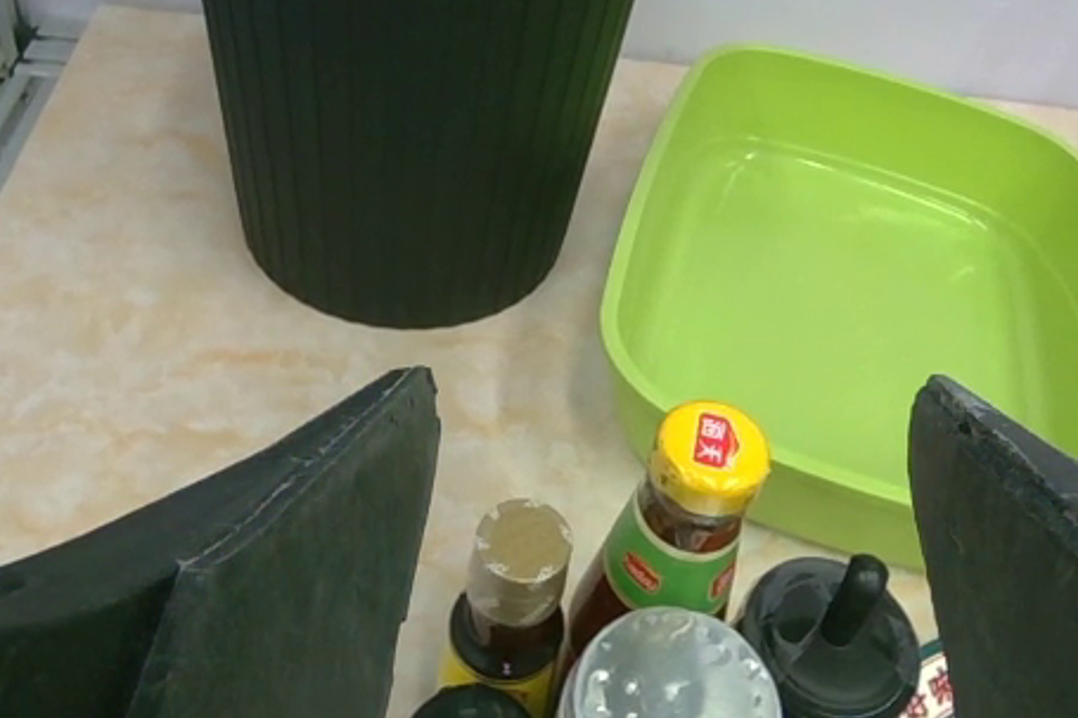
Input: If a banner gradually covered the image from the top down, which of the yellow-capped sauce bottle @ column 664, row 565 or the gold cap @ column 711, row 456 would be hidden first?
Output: the gold cap
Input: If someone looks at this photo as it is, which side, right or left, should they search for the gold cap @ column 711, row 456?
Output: right
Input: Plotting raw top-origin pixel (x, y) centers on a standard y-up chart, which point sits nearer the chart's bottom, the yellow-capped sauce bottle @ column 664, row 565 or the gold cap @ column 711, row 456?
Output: the gold cap
